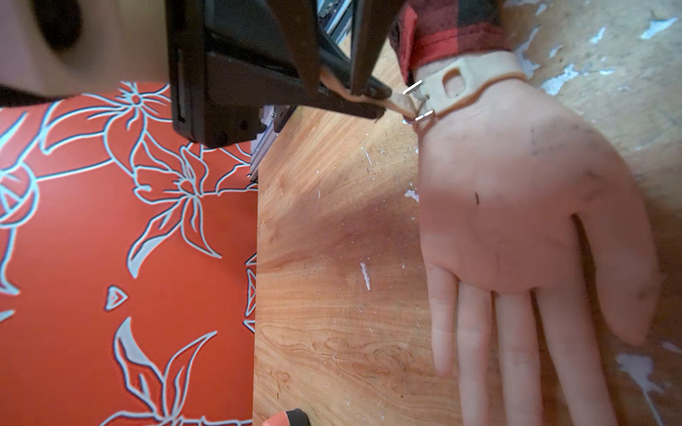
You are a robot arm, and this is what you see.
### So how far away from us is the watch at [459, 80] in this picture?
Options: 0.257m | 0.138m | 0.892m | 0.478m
0.138m

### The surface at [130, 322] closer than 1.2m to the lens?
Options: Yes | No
Yes

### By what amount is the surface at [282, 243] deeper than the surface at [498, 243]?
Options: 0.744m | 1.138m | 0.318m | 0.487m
0.318m

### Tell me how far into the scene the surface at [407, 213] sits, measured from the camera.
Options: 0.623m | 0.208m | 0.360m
0.208m

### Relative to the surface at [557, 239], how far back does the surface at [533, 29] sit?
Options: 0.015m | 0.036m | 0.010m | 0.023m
0.036m

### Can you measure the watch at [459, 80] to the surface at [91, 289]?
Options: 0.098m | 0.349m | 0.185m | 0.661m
0.661m

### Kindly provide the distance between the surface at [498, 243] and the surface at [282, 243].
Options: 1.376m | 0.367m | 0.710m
0.367m

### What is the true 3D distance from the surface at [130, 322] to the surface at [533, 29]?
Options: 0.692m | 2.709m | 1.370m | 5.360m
0.692m

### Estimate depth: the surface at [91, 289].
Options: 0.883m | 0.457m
0.457m

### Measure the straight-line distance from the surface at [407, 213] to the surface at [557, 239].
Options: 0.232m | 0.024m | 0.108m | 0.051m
0.108m

